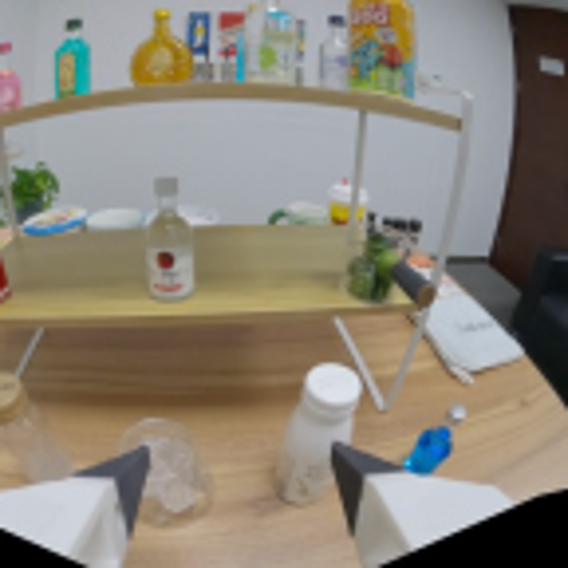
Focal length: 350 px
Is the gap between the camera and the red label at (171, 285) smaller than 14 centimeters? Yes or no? no
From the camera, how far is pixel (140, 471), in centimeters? I'd estimate 10.6 centimeters.
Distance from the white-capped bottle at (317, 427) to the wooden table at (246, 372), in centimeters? The distance is about 21.9 centimeters.
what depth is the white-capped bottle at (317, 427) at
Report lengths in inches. The depth is 8.9 inches.
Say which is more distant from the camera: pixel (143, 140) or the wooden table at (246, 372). Probably pixel (143, 140).
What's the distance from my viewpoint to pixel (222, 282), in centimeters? Roughly 30.9 centimeters.
